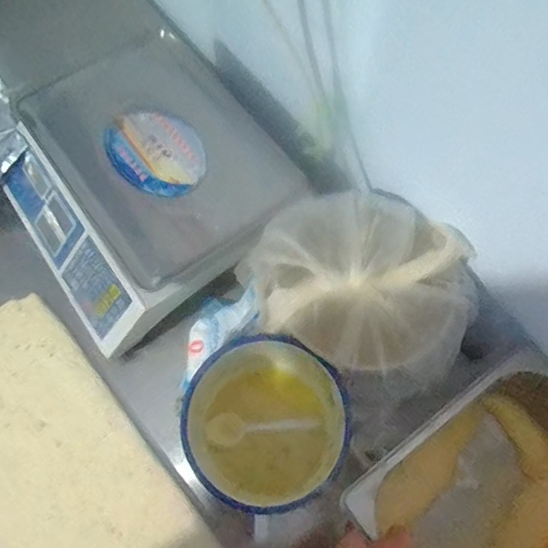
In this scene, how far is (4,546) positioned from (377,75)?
64.7cm

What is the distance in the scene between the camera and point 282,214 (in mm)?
554

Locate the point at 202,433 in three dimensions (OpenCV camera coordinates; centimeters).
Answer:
(-8.4, 18.7, 57.9)

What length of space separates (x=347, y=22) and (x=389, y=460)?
440 millimetres

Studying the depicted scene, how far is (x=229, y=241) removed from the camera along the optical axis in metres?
0.568

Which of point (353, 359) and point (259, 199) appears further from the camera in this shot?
point (259, 199)

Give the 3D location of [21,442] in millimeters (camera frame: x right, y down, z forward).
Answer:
(-300, 200, 580)

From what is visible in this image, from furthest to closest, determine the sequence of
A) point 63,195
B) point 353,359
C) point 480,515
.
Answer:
point 63,195 → point 480,515 → point 353,359

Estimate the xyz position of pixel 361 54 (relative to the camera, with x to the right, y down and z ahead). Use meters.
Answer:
(0.091, -0.228, 0.511)

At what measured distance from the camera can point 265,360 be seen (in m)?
0.607

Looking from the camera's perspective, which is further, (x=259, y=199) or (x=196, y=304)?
(x=196, y=304)

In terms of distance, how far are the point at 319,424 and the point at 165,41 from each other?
0.548 m

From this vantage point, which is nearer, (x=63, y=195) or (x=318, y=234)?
(x=318, y=234)

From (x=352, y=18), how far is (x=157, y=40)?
1.019 feet

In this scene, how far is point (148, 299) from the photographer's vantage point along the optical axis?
1.823ft

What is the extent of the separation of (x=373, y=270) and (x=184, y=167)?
27.1cm

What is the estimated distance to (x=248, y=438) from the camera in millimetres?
584

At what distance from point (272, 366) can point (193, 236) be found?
0.186m

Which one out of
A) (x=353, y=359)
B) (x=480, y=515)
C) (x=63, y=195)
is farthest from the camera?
(x=63, y=195)

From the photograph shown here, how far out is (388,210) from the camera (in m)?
0.530

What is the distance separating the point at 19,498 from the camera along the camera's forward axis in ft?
1.833

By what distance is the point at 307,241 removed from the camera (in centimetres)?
51.5

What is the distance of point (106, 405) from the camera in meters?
0.588
